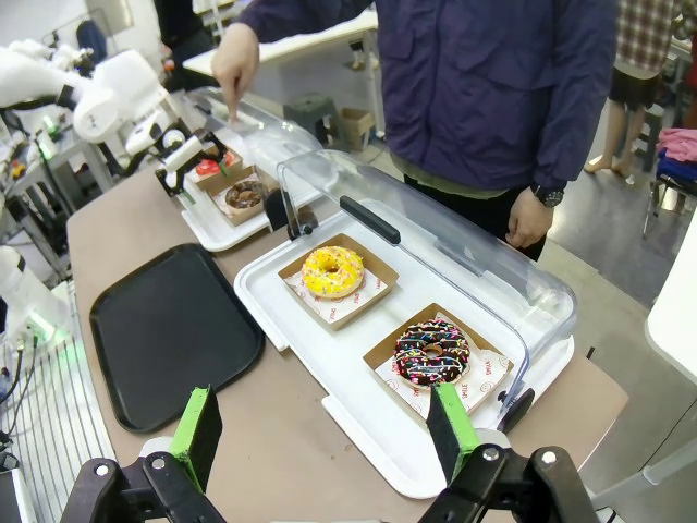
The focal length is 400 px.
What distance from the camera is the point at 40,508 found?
45.7 centimetres

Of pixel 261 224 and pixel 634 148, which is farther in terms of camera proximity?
pixel 634 148

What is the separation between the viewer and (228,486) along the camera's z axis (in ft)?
1.371

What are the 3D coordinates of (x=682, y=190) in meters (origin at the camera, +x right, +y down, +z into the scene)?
(1.425, -0.352, 1.197)

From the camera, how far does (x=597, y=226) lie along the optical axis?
1596mm

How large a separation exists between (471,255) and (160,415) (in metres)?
0.447

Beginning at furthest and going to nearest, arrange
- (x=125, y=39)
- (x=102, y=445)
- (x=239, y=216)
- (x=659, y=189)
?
(x=125, y=39)
(x=659, y=189)
(x=239, y=216)
(x=102, y=445)

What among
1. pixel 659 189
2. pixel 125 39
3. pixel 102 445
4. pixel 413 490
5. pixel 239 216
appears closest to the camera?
pixel 413 490

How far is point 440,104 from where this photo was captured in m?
0.525

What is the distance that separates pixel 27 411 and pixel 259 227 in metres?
0.648

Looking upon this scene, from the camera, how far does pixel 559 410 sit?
1.287 feet

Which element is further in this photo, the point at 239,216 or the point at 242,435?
the point at 239,216

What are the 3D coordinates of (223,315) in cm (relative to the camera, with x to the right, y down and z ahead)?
(-18.2, 6.3, 58.8)

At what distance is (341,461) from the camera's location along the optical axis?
42.5cm

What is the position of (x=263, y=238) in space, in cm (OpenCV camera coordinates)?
(-14.4, -6.5, 70.5)

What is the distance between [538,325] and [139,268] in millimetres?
678

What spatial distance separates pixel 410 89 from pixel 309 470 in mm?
533

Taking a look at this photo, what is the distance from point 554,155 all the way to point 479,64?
154 millimetres

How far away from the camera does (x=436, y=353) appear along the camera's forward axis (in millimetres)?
450

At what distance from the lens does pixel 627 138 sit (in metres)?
1.531

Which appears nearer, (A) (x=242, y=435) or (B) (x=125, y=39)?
(A) (x=242, y=435)

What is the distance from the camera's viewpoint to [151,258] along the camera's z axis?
717 mm

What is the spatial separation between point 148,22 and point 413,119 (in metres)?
3.309
